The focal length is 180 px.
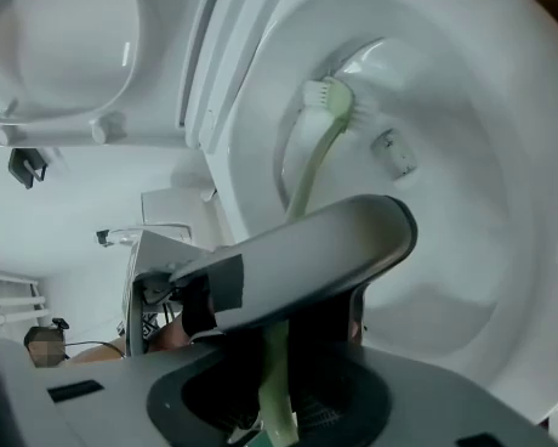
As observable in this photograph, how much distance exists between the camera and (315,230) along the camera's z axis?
64 millimetres

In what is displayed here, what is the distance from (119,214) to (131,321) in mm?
1537

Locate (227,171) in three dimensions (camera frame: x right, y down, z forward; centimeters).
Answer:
(-8.2, -8.4, 28.5)

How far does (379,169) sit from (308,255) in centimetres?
37.7

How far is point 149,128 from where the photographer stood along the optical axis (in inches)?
11.21

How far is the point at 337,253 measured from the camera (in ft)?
0.193

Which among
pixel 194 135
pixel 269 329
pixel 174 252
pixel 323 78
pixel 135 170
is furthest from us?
pixel 135 170

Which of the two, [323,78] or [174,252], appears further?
[323,78]

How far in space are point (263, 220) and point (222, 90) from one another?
0.649 ft

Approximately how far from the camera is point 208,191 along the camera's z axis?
49.50 inches

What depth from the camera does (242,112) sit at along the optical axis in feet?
0.808

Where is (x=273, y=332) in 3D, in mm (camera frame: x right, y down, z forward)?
(-3, 60, 90)

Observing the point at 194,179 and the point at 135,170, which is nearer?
the point at 135,170

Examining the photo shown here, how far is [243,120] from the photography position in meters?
0.257

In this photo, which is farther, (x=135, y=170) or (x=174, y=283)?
(x=135, y=170)

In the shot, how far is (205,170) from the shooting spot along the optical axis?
114.4 cm

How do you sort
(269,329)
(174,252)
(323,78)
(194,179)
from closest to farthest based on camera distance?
(269,329) < (174,252) < (323,78) < (194,179)

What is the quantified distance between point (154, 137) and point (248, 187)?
0.222 m

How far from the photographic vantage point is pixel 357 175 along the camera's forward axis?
35.0 cm

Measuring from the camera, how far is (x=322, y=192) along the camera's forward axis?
337mm

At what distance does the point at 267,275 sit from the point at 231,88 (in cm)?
25.7

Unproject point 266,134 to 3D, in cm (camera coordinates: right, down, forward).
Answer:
(-2.1, -14.7, 28.9)

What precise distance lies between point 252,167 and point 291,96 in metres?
0.126
